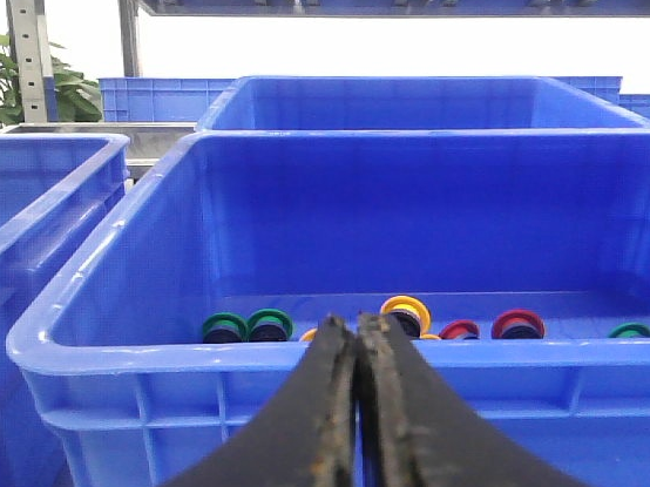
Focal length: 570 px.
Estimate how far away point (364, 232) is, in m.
0.527
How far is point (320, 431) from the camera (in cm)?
7.3
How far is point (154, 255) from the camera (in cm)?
35.8
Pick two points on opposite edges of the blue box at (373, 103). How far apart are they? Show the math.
Actual span ~ 42.8 cm
Opposite edges: (212, 103), (609, 103)
Span in pixels = 609 - 212 = 397 px
